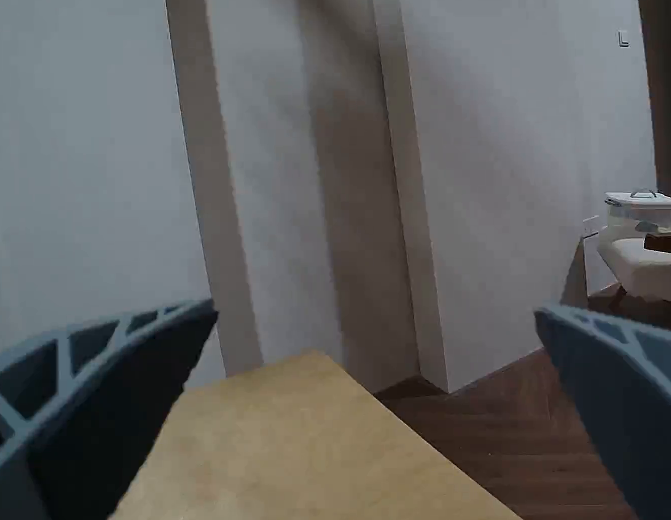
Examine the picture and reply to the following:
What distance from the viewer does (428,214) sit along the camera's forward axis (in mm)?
1766

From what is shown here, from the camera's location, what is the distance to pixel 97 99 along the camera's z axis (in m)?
1.248

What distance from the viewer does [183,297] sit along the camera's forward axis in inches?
56.79

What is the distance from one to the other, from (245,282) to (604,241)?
60.58 inches

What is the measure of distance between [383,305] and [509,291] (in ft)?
1.725

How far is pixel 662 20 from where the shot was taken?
100.77 inches

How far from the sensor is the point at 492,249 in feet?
6.322

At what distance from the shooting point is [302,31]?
1639 mm

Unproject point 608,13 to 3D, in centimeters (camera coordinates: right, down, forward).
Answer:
(149.5, -131.3, 233.9)

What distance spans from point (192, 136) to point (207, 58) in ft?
0.851

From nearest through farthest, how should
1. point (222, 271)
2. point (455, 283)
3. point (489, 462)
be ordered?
1. point (489, 462)
2. point (222, 271)
3. point (455, 283)

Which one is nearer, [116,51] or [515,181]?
[116,51]

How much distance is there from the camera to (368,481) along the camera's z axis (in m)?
0.448

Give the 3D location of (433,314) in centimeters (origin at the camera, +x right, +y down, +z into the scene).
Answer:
(36.9, 22.1, 189.5)

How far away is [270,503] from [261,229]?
4.320 feet

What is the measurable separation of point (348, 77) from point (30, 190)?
1.092 m

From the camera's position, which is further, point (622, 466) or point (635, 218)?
point (635, 218)

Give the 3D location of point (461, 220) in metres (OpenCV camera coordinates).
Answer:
(0.473, -0.134, 1.836)

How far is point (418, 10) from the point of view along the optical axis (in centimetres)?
160.9

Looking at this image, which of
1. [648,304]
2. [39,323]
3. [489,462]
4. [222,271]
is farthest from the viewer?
[648,304]

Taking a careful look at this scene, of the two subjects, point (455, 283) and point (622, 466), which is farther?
point (455, 283)

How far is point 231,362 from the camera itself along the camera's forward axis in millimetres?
1733

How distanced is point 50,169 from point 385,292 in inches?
48.63
